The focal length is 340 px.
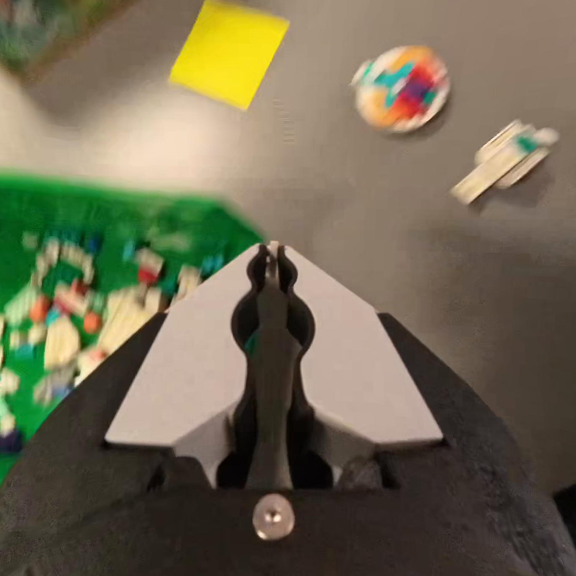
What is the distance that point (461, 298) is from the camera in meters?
0.256

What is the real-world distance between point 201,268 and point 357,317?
0.195 m

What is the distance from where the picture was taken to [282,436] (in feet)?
0.842

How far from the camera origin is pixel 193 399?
71 mm

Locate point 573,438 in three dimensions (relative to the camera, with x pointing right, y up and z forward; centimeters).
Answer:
(19.5, -10.3, 24.2)

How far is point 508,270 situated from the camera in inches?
10.07

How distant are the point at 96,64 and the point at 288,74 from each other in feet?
0.572

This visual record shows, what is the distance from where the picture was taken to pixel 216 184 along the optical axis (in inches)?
11.00

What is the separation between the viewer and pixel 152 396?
0.072 meters

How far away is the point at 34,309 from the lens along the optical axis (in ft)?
0.873

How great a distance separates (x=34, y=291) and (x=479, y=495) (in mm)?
325

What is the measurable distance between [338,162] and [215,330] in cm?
22.2

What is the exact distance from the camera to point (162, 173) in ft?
0.931

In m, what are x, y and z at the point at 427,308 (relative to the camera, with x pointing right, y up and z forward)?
(0.103, -0.015, 0.257)

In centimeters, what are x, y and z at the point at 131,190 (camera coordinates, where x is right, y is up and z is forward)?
(-8.2, 5.1, 17.5)

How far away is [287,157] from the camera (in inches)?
10.90

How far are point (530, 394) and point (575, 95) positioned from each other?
225 millimetres
